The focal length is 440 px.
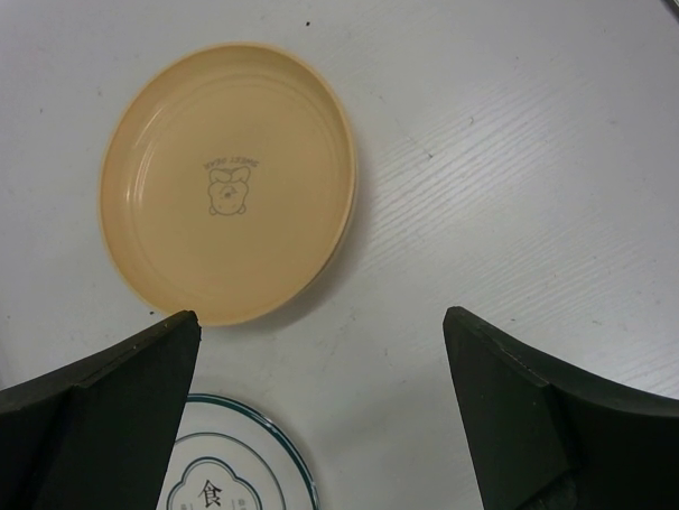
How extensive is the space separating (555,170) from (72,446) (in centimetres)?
30.3

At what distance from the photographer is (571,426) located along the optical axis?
0.068 metres

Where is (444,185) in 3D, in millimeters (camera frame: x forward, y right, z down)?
(309, 73, -48)

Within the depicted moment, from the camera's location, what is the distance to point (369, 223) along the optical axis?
31.8 centimetres

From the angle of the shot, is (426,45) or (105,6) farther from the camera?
(105,6)

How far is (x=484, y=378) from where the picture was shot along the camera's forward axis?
108 mm

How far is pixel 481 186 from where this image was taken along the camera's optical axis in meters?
0.304

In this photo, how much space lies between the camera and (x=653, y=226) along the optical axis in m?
0.281

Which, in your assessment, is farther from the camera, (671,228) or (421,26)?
(421,26)

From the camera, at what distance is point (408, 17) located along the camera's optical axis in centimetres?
31.9

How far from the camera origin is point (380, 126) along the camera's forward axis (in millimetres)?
319

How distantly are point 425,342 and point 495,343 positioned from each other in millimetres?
205

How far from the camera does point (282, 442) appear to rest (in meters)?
0.320

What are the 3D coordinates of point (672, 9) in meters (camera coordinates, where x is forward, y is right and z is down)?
(0.286, 0.214, -0.158)

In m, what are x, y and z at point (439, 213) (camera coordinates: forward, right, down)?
(0.308, 0.069, -0.029)

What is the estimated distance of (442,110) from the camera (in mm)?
311

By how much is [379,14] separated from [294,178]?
0.138m

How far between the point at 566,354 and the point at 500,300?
2.12 inches

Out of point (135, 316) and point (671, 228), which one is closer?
point (671, 228)

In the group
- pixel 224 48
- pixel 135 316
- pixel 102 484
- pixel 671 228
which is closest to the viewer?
pixel 102 484

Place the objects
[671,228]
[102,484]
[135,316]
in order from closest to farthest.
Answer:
[102,484] → [671,228] → [135,316]

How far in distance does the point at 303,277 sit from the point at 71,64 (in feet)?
0.933
